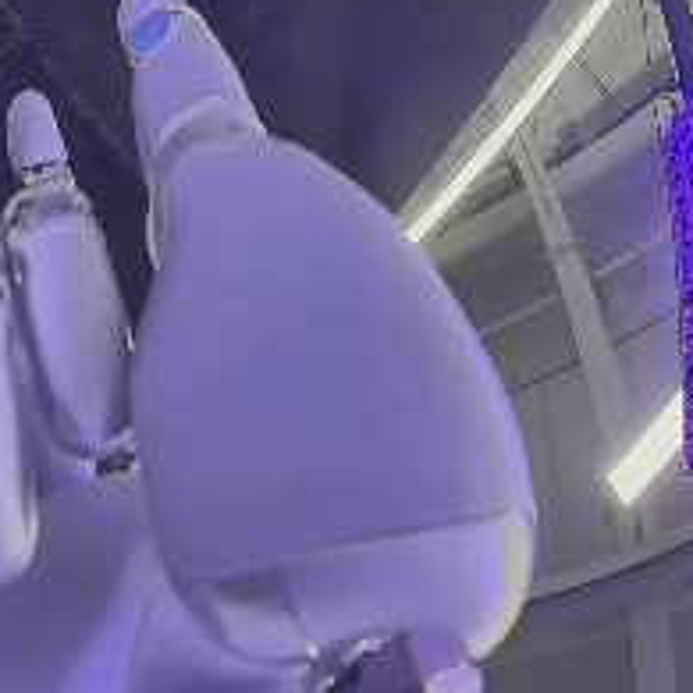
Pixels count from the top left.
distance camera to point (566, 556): 2.542 m
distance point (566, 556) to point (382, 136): 2.154 m
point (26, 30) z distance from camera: 0.701 m
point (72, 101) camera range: 0.811 m
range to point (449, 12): 1.161 m
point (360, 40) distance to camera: 1.095 m
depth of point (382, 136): 1.291 m
